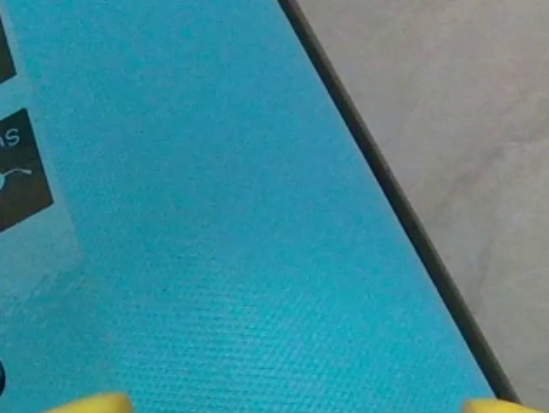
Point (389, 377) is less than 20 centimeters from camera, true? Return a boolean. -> true
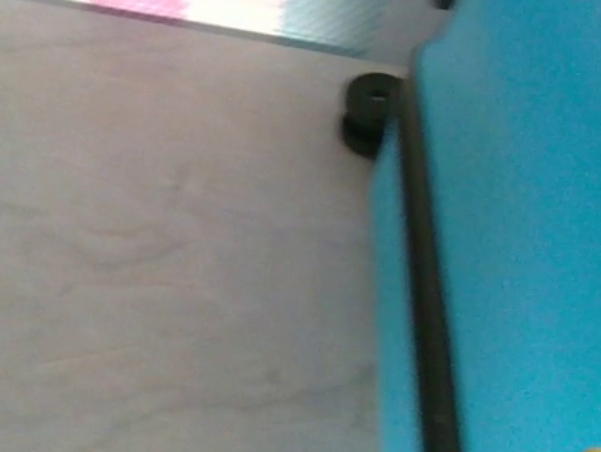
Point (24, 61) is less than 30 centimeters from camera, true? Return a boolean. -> false
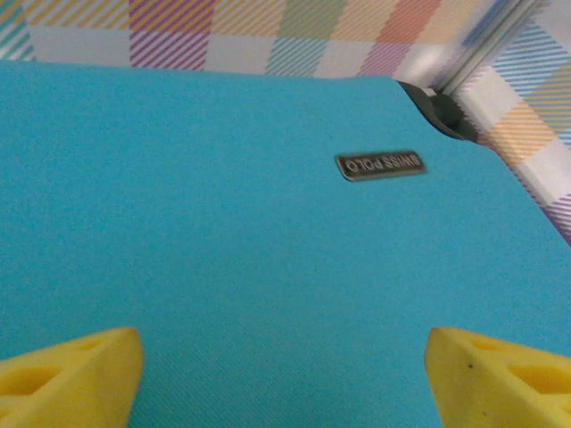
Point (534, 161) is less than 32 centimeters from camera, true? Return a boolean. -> false
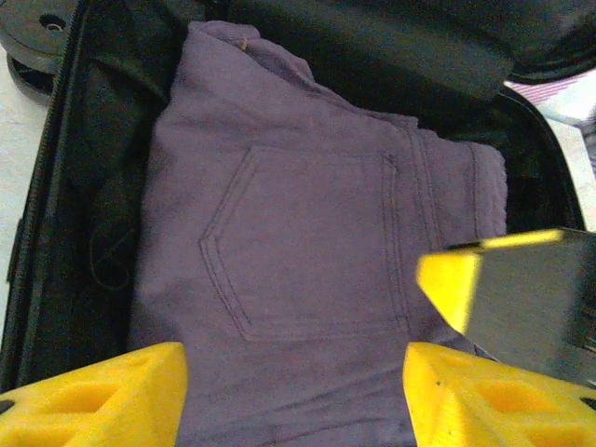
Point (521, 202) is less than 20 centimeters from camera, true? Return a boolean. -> false
